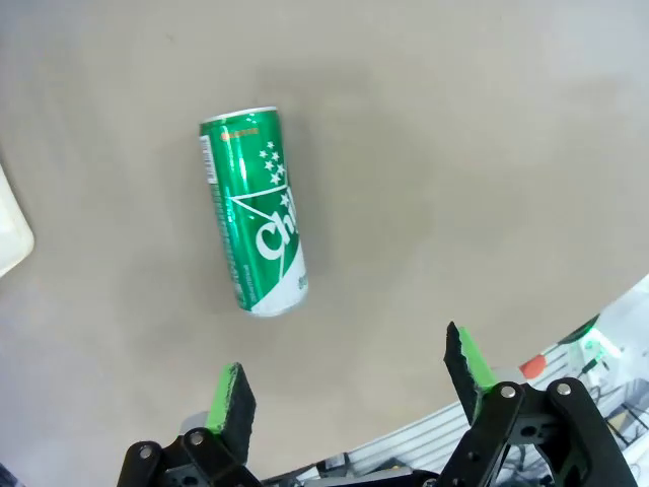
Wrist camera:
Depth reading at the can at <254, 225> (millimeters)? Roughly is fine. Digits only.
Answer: 217
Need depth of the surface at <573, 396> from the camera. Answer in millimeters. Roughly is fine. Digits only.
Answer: 88
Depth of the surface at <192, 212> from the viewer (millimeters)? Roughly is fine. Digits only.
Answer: 260
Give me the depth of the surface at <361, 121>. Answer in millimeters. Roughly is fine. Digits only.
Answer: 253
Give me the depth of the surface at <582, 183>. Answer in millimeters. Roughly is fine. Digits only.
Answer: 294
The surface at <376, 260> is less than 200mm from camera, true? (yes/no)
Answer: no
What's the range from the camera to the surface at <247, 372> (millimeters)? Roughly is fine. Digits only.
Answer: 313
